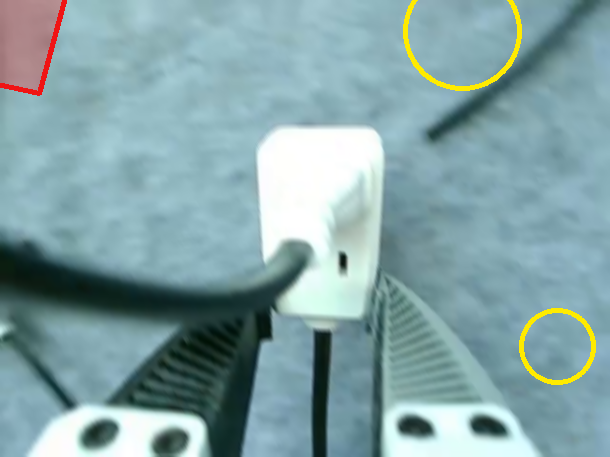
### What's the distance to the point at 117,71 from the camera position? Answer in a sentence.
That's 152 mm.

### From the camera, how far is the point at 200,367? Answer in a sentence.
Its depth is about 90 mm.

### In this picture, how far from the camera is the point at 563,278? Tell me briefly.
Looks like 147 mm.

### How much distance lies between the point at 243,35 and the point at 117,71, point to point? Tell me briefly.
About 47 mm apart.

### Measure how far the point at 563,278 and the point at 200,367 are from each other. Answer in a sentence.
I'd say 124 mm.

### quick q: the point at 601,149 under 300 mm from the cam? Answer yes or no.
yes

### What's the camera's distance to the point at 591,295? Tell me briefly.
Roughly 146 mm from the viewpoint.

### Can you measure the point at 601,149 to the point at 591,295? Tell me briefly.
Around 49 mm.

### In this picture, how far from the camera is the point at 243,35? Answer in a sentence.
The camera is 142 mm from the point at 243,35.

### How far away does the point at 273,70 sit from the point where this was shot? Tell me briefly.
Maybe 143 mm.

